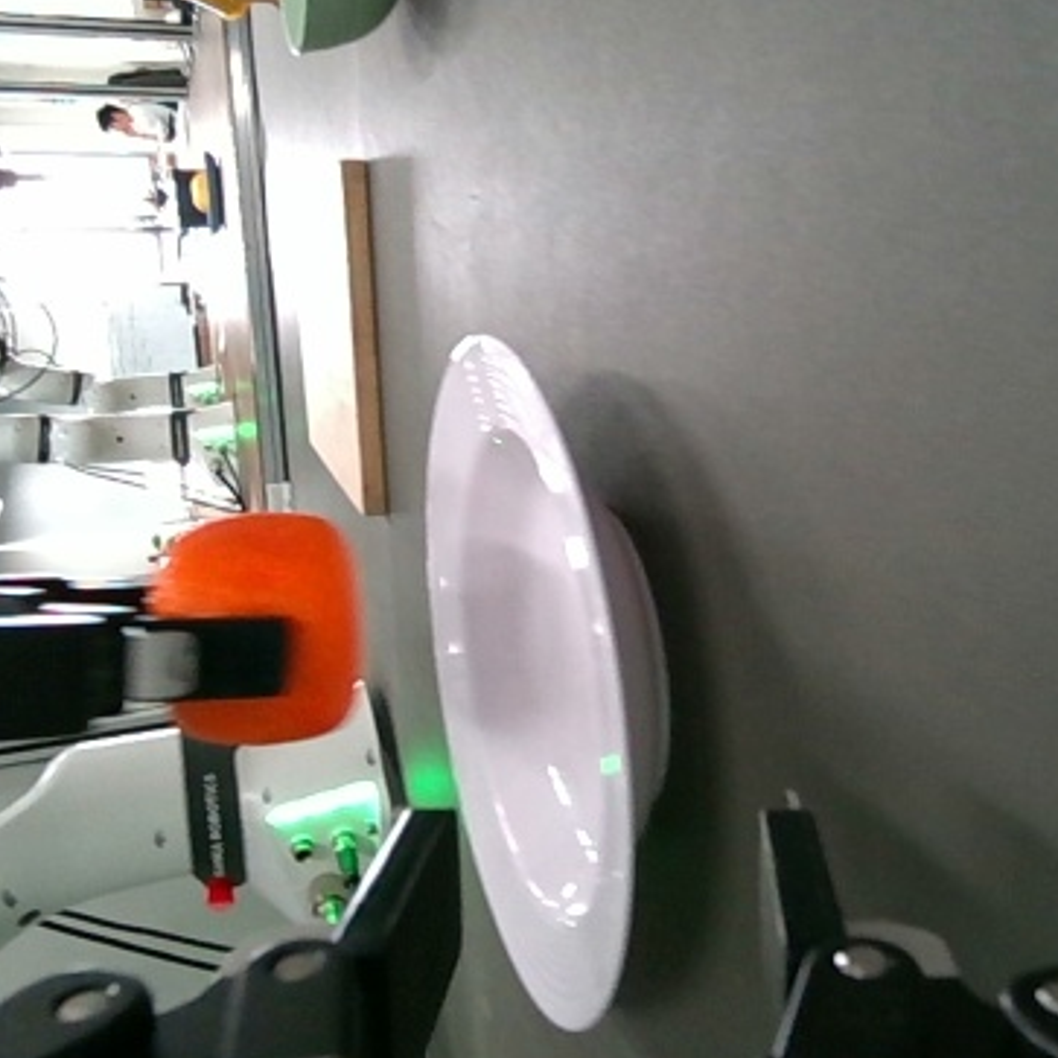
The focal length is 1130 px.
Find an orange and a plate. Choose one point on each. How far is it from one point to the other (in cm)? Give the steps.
Orange: pixel (263, 558), depth ≈ 37.3 cm
Plate: pixel (546, 692), depth ≈ 40.1 cm
Gap across the image ≈ 10.4 cm
Depth gap = 40.1 - 37.3 = 2.8 cm
Straight-line distance = √(gap across the image² + depth gap²) = √(10.4² + 2.8²) = 10.8 cm
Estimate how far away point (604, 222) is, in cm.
33.9
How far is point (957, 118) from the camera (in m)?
0.188
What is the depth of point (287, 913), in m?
0.843
